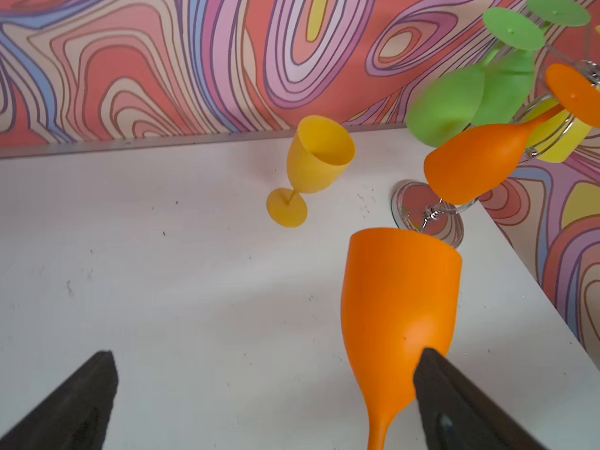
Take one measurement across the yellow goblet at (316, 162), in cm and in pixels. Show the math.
Physical span ≈ 18.6 cm
Endpoints: (289, 227), (334, 121)
Span in pixels = sqrt((334 - 289)^2 + (227 - 121)^2) = 115 px
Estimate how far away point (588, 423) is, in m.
0.49
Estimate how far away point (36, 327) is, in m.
0.37
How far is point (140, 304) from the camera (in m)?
0.41
